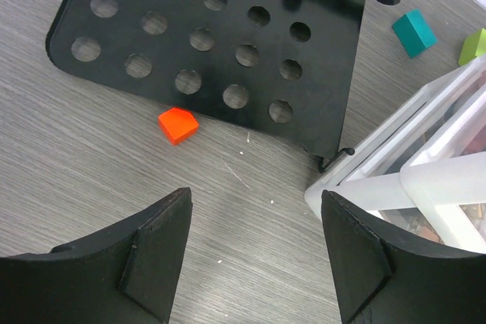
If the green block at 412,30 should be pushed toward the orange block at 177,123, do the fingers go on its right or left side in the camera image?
Right
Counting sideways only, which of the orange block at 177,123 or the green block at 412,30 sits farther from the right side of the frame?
The orange block
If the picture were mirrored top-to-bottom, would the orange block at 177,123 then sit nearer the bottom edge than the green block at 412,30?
No
